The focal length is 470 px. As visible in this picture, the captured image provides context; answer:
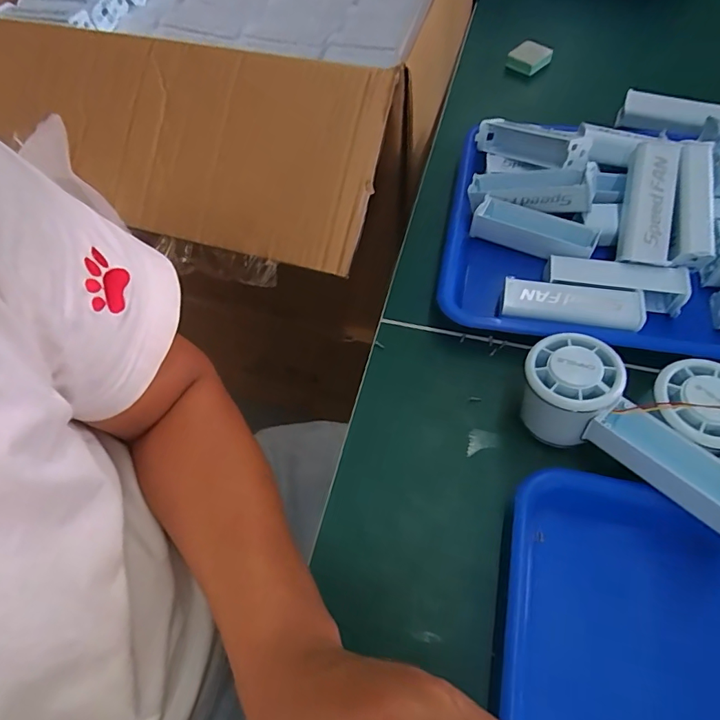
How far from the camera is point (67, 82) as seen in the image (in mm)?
467

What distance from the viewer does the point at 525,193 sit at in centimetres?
39.7

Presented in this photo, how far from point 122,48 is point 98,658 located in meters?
0.500

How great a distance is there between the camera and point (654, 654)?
0.282m

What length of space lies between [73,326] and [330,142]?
27.5 centimetres

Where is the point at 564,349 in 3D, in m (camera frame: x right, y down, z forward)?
(0.130, -0.007, 0.296)

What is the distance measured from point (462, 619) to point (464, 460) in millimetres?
99

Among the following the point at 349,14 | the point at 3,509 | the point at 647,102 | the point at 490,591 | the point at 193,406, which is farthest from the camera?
the point at 349,14

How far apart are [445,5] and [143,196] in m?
0.366

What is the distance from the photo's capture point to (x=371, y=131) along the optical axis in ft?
1.267

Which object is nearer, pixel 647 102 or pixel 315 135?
pixel 315 135

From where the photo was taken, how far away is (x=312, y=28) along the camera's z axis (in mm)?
534

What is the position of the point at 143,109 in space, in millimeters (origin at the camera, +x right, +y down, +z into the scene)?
(-197, -228, 425)

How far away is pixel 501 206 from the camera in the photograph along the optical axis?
0.406 meters

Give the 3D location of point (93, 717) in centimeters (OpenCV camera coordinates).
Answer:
(-14.0, 18.8, 24.4)

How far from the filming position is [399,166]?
46.5 centimetres

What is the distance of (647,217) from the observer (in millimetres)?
366

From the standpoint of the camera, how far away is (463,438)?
1.102 ft

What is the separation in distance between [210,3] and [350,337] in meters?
0.483

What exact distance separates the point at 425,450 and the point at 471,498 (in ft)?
0.147

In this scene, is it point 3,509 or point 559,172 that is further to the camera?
point 559,172

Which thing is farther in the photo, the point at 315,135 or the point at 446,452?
the point at 315,135

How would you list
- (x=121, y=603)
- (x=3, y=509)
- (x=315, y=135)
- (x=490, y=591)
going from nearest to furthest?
(x=3, y=509) < (x=121, y=603) < (x=490, y=591) < (x=315, y=135)
